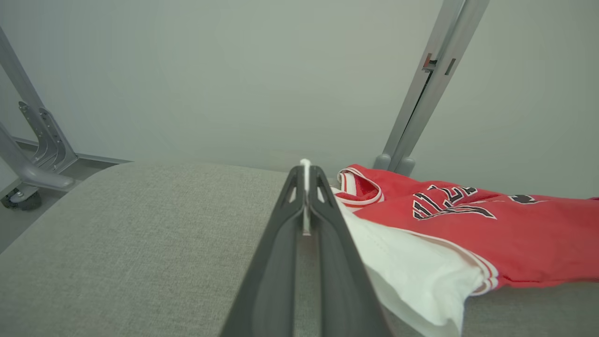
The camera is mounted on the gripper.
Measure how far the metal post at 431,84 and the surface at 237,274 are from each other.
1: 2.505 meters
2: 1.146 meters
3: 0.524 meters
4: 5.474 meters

3: 0.524 meters

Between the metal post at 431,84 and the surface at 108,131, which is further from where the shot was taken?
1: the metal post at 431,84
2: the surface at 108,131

2: the surface at 108,131

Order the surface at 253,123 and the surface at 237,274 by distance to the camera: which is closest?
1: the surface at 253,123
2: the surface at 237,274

2: the surface at 237,274

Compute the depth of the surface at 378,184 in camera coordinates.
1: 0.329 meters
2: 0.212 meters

1: 0.329 meters

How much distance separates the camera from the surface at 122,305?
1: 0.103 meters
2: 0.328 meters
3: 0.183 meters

3: 0.183 meters

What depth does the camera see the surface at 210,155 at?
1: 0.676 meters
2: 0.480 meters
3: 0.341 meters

1: 0.676 meters

